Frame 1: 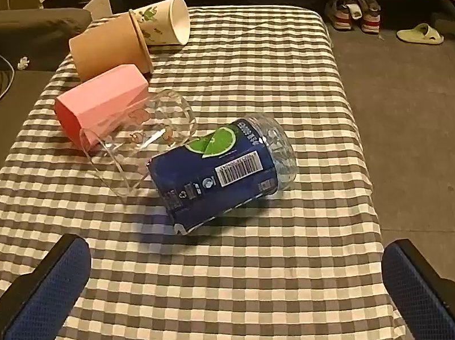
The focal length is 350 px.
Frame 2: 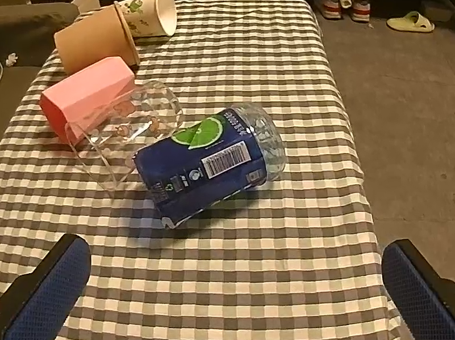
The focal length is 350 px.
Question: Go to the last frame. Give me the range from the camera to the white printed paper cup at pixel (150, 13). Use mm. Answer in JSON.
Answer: {"result_mm": 429}

